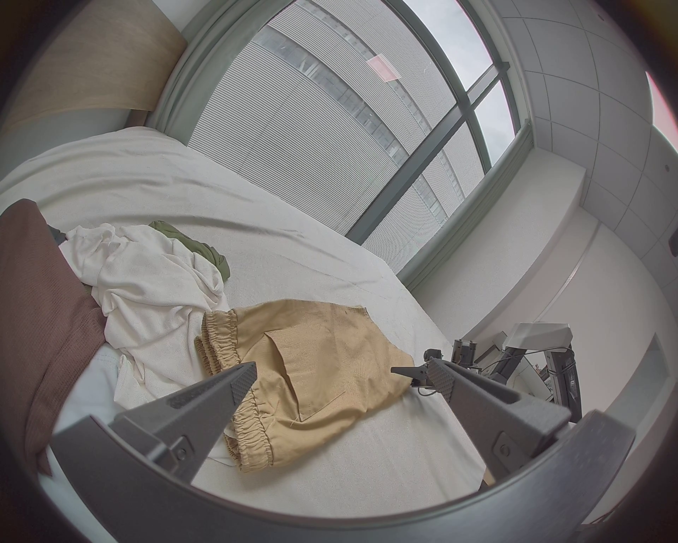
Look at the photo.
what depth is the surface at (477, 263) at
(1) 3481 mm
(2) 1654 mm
2

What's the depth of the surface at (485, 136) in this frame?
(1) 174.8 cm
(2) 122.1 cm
2

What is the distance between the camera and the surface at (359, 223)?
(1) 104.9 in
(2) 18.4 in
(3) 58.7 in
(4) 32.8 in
3

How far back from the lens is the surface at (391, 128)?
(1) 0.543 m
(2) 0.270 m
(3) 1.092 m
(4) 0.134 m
3

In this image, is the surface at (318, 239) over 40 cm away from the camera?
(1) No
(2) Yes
2

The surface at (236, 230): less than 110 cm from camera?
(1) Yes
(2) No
1

